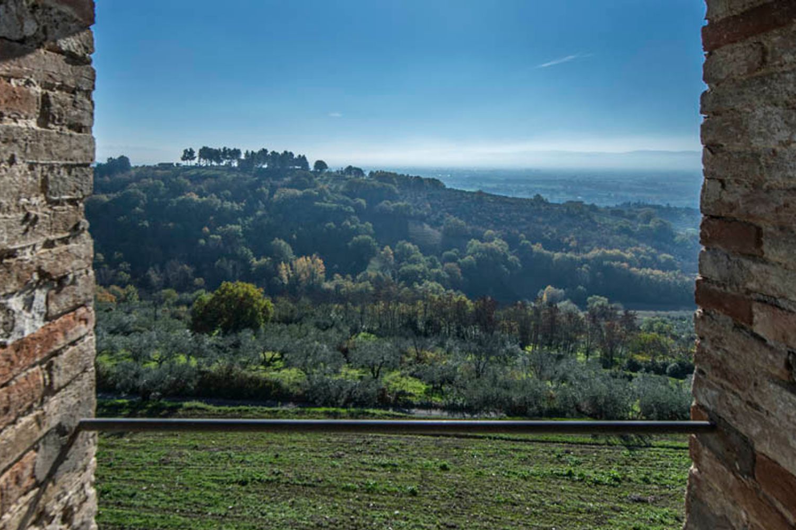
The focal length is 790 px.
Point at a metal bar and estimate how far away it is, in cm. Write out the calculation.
Location: (392, 429)
Edge pixels: (78, 423), (711, 429)
Apparent size = sqrt((711 - 78)**2 + (429 - 423)**2) = 633 px
Real size ~ 98.1 cm
Distance = focal length * real size / apparent size = 790 * 98.1 / 633 = 122.4 cm
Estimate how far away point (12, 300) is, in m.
1.153
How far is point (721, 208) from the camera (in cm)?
125.1
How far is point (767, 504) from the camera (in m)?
1.203
